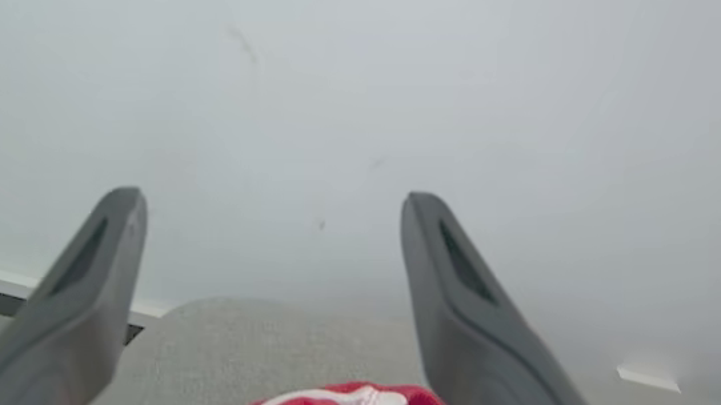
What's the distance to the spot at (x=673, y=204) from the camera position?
63.7 cm
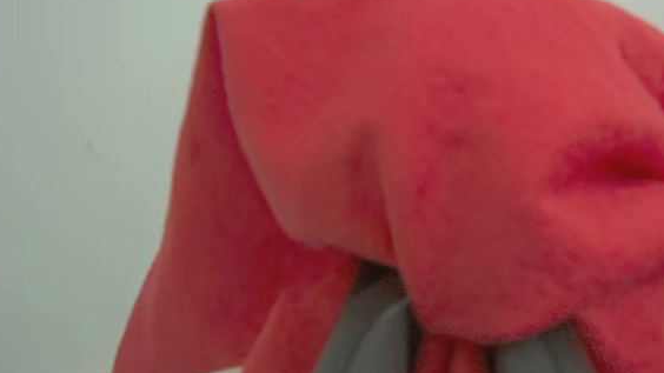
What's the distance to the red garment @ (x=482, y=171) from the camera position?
7.0 cm
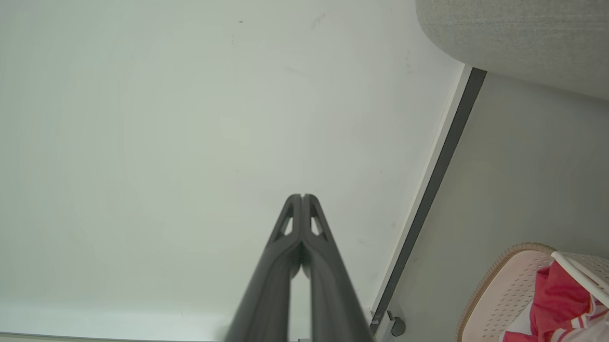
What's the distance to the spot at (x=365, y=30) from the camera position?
56.6 cm
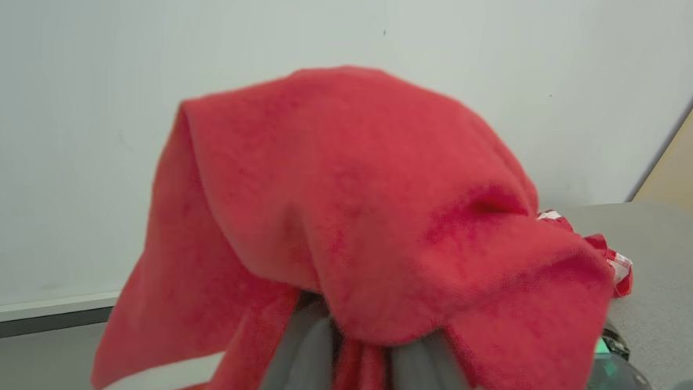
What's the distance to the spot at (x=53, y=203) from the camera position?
56.9 cm
